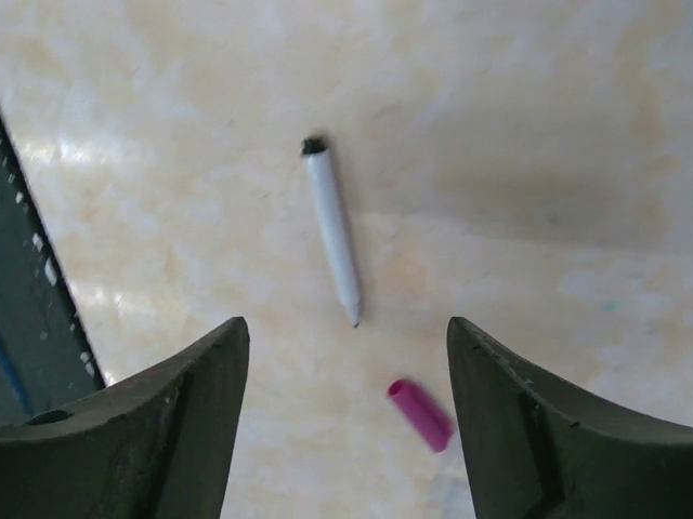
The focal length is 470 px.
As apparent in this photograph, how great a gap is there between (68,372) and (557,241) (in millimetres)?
282

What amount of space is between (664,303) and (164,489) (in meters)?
0.179

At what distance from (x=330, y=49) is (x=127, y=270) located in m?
0.149

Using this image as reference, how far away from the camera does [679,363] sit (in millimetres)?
184

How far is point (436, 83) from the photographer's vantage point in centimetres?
15.4

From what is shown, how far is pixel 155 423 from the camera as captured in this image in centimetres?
7.9

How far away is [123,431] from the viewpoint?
6.9 centimetres

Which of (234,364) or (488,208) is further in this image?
(488,208)

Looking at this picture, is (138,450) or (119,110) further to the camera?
(119,110)

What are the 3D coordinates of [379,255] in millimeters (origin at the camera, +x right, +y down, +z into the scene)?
(14, -2, 193)

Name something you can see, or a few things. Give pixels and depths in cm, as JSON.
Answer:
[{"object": "white pen", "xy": [332, 227], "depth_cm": 19.1}, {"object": "magenta cap", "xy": [419, 415], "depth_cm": 22.2}]

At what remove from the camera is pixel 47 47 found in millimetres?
183

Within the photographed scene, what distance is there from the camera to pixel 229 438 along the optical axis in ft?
0.411

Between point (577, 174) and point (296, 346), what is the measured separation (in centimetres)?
14.6

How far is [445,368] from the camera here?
0.705ft

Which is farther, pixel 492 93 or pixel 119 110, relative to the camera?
pixel 119 110

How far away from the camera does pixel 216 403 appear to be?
11.2cm

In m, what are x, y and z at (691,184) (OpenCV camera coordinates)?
(0.114, -0.025, 0.150)
